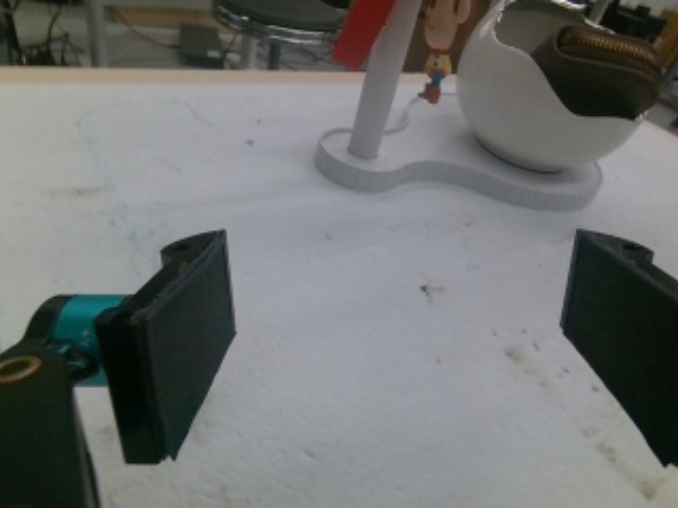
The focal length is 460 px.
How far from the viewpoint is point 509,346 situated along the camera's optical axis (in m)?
0.213

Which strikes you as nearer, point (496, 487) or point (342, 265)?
point (496, 487)

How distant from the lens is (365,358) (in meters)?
0.191

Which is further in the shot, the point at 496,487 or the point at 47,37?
the point at 47,37

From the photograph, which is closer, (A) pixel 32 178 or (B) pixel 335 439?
(B) pixel 335 439

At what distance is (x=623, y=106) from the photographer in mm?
278

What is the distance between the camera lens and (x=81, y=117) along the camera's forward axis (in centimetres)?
28.8

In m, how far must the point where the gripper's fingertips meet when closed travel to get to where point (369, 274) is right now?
0.119

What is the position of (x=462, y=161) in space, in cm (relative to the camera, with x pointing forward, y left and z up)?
(32.4, -8.8, 6.6)

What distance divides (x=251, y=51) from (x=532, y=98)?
1.886 m

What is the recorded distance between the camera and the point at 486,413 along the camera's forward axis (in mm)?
182

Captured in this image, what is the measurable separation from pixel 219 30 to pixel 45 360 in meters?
2.470

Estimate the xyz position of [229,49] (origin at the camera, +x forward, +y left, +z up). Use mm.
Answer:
(2074, 486, 916)

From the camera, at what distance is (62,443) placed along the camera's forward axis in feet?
0.160

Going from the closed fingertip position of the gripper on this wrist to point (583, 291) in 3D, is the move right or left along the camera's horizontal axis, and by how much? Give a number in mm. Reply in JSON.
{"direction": "right", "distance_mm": 39}

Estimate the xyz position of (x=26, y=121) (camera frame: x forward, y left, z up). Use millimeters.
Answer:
(272, 181, 77)

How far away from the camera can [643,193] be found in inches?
15.28

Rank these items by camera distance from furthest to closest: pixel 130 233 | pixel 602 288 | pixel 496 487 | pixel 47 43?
1. pixel 47 43
2. pixel 130 233
3. pixel 496 487
4. pixel 602 288

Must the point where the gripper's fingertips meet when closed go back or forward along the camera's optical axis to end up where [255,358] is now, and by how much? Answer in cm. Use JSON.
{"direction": "forward", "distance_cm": 6.7}

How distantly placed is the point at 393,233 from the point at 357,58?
99mm

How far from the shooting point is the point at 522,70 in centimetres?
28.0

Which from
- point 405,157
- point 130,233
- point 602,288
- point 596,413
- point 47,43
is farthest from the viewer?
point 47,43

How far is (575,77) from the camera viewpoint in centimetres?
27.1

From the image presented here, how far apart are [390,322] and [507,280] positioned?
0.083 metres

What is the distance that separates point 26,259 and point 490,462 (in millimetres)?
201

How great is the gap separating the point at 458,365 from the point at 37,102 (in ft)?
0.961

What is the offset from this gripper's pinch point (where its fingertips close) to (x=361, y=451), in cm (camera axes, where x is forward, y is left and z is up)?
(4.6, 0.7, -6.1)
